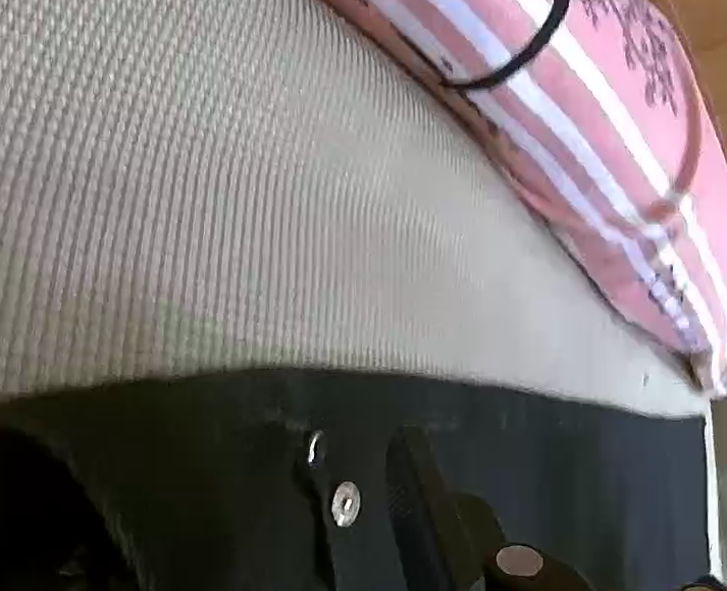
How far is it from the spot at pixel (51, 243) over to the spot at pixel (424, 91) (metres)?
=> approximately 0.169 m
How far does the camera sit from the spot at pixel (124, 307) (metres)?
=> approximately 0.119 m
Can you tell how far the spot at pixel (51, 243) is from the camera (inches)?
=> approximately 4.3 in
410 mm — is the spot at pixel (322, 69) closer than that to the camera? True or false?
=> true
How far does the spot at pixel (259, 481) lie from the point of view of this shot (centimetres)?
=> approximately 12.9 cm
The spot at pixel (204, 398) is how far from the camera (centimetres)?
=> approximately 12.4 cm
